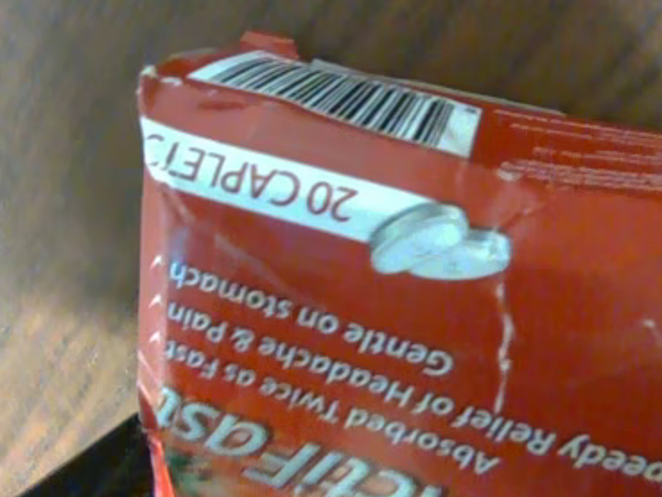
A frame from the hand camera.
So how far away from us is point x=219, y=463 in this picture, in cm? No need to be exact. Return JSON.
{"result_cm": 6}
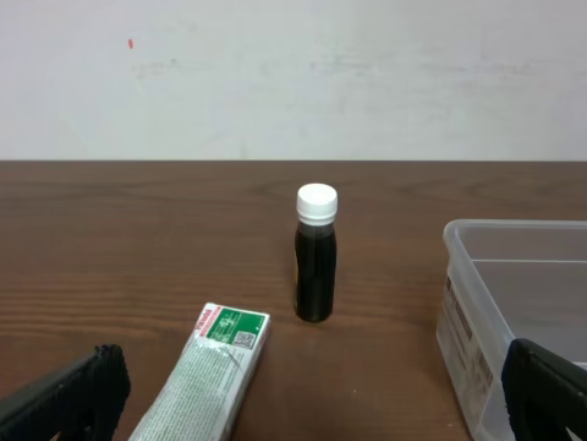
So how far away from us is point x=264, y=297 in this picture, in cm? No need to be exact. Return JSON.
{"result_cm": 36}
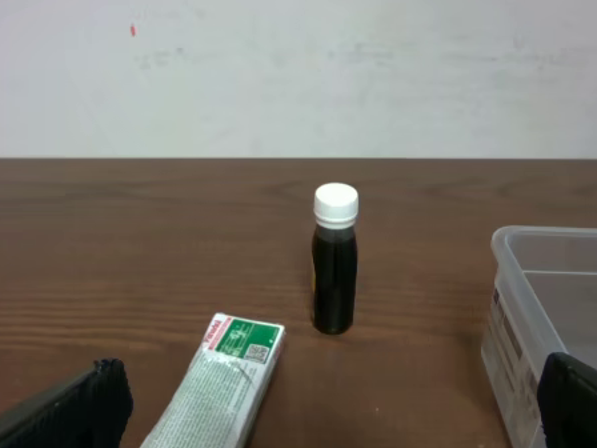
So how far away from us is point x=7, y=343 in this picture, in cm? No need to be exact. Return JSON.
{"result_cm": 33}
